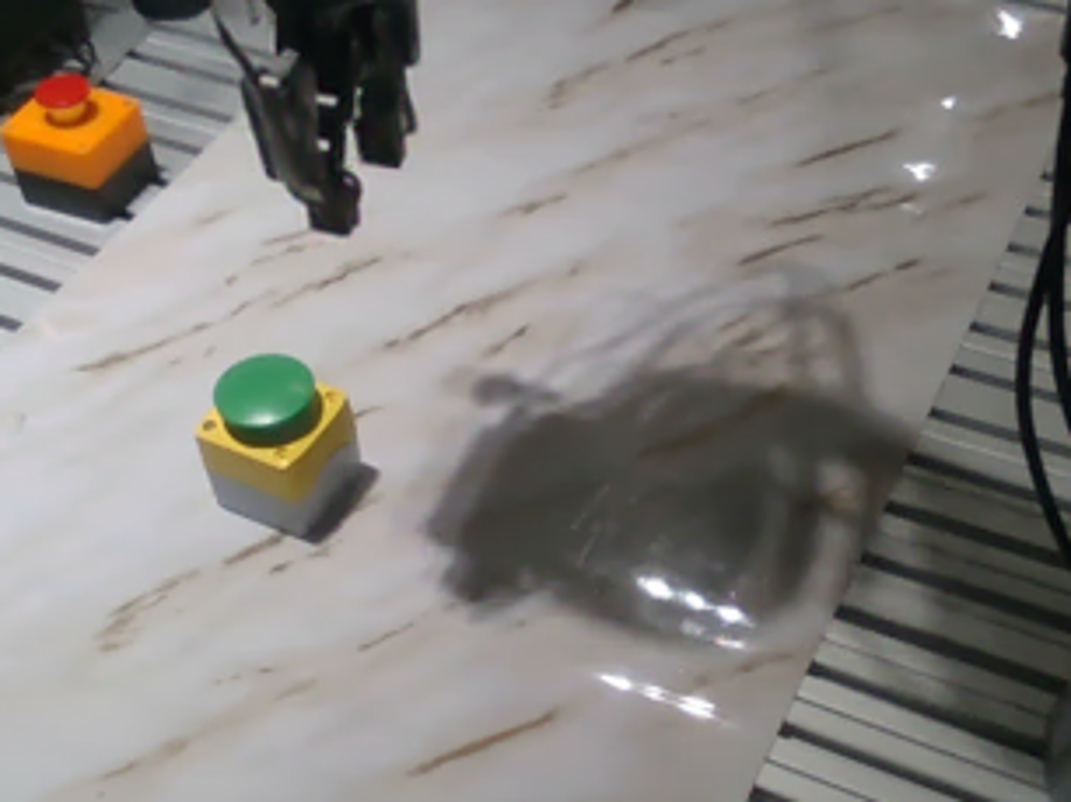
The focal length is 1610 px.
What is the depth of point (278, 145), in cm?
75.4
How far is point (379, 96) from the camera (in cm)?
84.2
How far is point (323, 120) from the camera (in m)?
0.775
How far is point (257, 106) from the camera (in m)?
0.740
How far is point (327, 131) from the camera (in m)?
0.776
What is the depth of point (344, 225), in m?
0.815
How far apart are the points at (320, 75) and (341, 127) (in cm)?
2.8
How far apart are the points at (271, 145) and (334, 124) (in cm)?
3.5
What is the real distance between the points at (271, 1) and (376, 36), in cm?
6.6
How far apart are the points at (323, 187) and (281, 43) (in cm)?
7.4
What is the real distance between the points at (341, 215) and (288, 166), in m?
0.047
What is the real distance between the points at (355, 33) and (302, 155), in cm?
7.1
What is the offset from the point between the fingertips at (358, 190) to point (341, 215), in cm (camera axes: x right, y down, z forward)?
-0.4, 2.0, -3.8
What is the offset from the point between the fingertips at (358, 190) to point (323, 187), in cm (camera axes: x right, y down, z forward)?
-1.0, 0.9, -5.5
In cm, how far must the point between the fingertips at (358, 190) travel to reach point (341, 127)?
7.5
